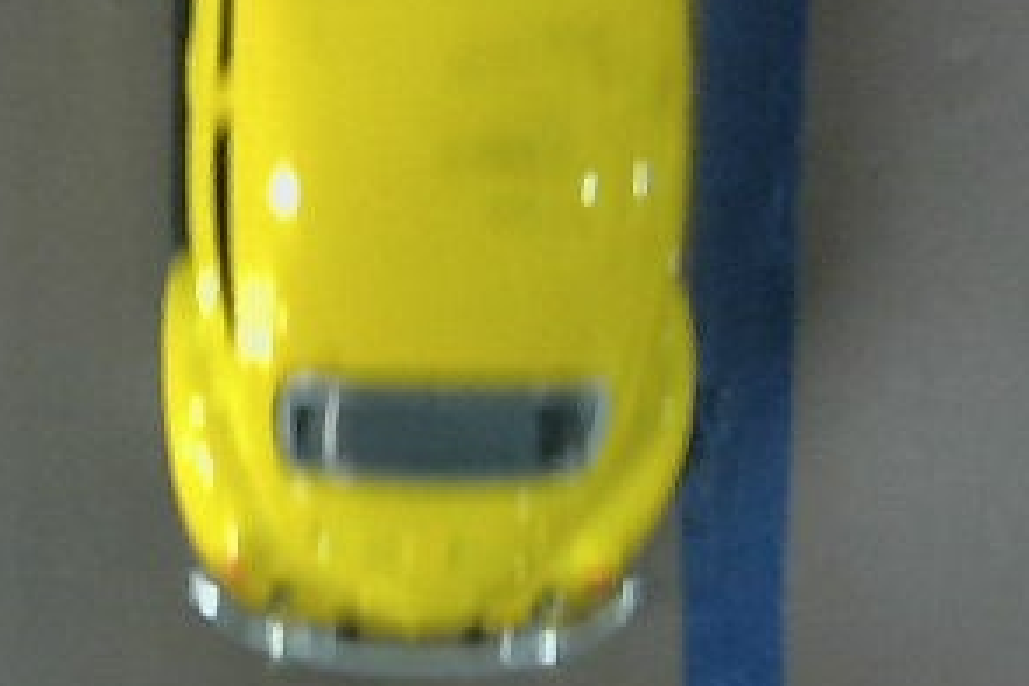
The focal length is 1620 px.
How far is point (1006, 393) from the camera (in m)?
0.168
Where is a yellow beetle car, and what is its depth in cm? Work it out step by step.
Location: (428, 362)
Edges: (183, 159), (691, 159)
Size in the image = 691 - 183 = 508 px
Real size ≈ 4.4 cm
Distance from the camera = focal length · real size / size in the image = 1620 · 4.4 / 508 = 14.0 cm
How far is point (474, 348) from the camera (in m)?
0.134
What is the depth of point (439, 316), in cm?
13.4
